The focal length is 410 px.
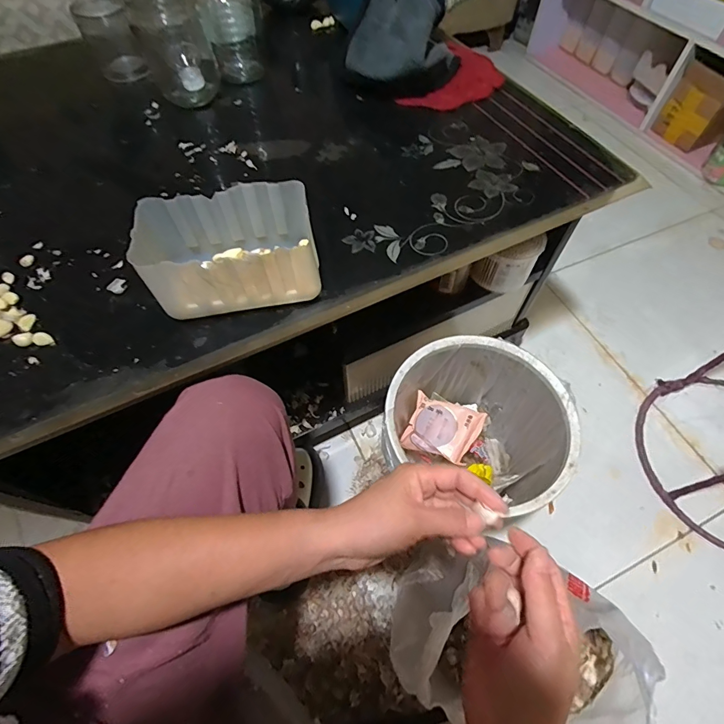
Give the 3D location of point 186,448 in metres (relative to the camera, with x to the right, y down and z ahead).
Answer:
(-0.146, 0.072, 0.338)

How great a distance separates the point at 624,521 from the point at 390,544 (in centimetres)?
69.2

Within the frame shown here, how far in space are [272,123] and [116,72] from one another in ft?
0.921

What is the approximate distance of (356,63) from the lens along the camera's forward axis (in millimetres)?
620

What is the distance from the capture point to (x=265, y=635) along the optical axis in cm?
68.8

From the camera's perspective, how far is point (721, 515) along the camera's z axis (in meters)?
0.762

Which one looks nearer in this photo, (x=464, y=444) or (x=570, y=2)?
(x=464, y=444)

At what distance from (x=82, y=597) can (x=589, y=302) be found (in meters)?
1.115

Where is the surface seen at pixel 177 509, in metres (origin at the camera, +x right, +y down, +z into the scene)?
(-0.150, 0.121, 0.331)

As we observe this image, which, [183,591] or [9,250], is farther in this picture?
[9,250]

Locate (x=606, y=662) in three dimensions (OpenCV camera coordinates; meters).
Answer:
(0.358, 0.440, 0.595)

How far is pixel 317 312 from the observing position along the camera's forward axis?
1.429 ft

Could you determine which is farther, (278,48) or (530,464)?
(278,48)

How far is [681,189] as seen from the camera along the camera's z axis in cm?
129.5

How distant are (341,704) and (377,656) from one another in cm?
8.5

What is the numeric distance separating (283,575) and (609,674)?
589mm

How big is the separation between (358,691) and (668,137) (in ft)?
5.954

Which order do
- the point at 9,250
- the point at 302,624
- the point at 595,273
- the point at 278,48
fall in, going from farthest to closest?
the point at 595,273, the point at 278,48, the point at 302,624, the point at 9,250

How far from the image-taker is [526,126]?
60.8cm

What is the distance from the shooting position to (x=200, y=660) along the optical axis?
1.164 feet

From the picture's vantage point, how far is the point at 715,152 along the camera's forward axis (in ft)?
4.081

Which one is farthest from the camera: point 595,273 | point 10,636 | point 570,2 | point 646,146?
point 570,2

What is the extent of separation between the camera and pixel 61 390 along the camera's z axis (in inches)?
15.47
